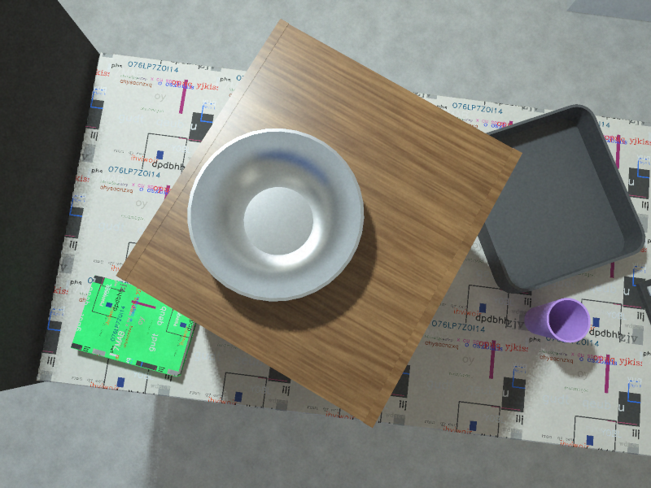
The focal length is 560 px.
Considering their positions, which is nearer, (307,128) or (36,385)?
(307,128)

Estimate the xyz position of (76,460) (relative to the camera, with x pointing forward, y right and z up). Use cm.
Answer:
(172.2, -76.7, -66.9)

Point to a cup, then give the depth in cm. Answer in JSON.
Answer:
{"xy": [561, 319], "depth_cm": 89.7}

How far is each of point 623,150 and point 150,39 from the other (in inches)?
61.68

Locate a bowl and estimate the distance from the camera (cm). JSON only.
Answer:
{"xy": [275, 215], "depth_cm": 56.3}

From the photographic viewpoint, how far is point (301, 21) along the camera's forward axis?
6.390 feet

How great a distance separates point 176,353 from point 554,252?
25.48 inches

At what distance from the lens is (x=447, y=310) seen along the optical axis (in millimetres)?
932

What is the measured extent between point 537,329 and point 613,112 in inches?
54.10

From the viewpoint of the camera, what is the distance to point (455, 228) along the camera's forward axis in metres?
0.570

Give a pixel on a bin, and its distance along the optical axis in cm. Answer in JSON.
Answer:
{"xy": [558, 204], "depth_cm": 95.9}

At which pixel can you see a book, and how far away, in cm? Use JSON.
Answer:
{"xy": [133, 328], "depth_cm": 88.8}

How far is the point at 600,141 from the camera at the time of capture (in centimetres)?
92.8

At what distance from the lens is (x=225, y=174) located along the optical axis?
0.548 m

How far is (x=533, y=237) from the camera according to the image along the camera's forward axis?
0.950m

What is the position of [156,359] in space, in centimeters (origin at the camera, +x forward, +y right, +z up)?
(88.2, -26.7, -18.2)

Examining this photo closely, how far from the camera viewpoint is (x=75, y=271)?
0.926 m

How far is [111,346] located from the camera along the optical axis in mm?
883

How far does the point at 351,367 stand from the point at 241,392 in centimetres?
41.0

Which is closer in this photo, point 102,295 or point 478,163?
point 478,163

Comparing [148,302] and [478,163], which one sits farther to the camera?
[148,302]
